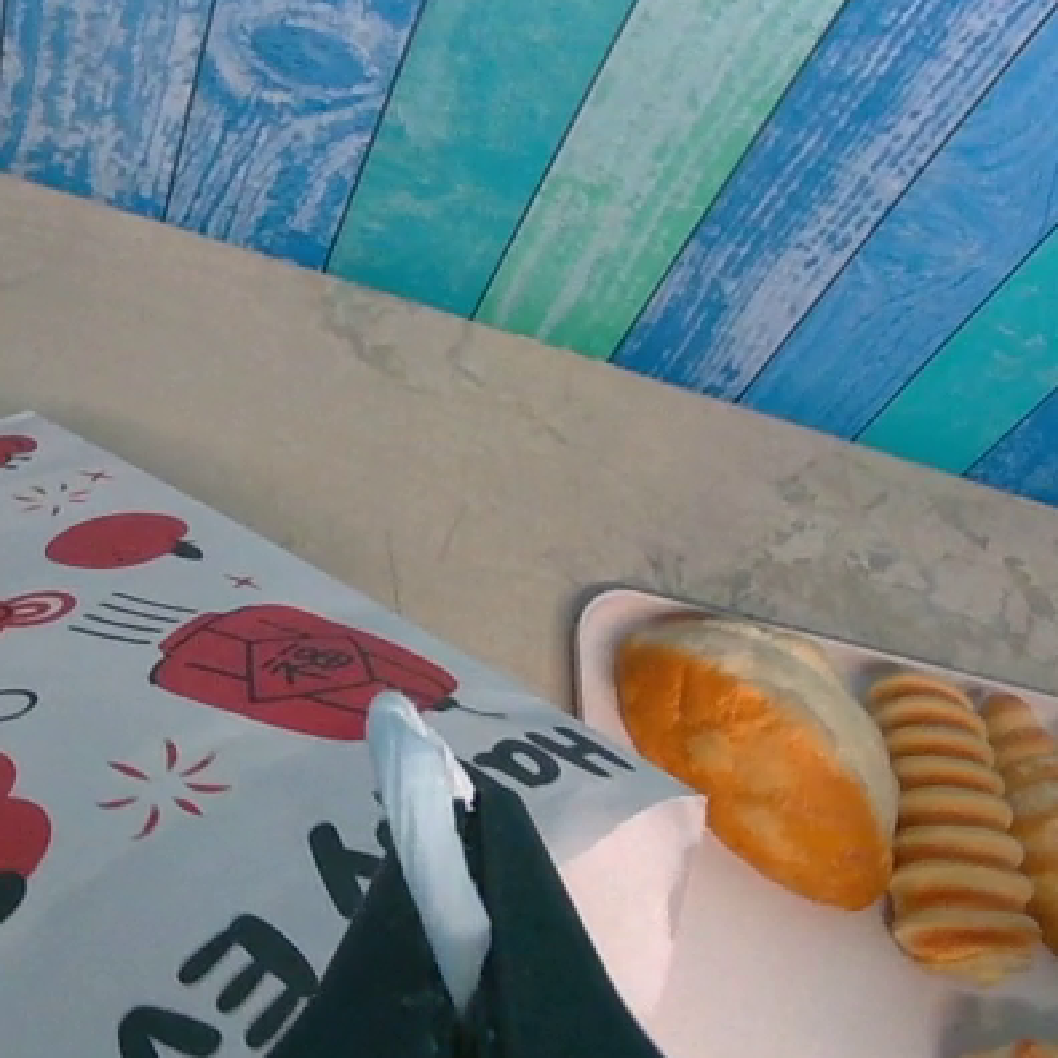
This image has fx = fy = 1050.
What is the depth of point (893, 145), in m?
0.558
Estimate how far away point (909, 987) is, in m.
0.451
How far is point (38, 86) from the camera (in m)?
0.536
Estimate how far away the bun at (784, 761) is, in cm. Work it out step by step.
True size ≈ 14.7 cm
Edge pixels: (658, 621), (889, 877)
Size in pixels = √((889 - 658)² + (877 - 621)²) = 345 px
Depth = focal length × true size / size in pixels = 1050 × 14.7 / 345 = 44.7 cm
